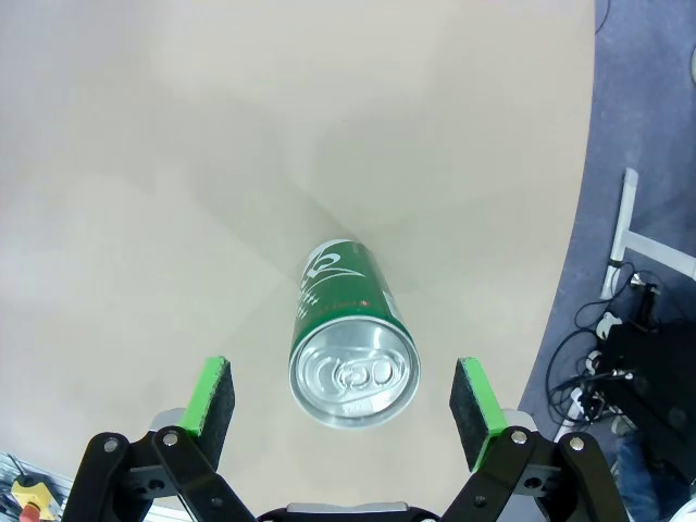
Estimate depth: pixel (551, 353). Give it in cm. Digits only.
138.4
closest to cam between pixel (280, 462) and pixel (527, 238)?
pixel (527, 238)
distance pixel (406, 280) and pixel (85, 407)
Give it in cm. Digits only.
31.9
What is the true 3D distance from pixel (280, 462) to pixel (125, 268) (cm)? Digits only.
21.7
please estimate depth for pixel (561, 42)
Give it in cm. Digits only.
23.8
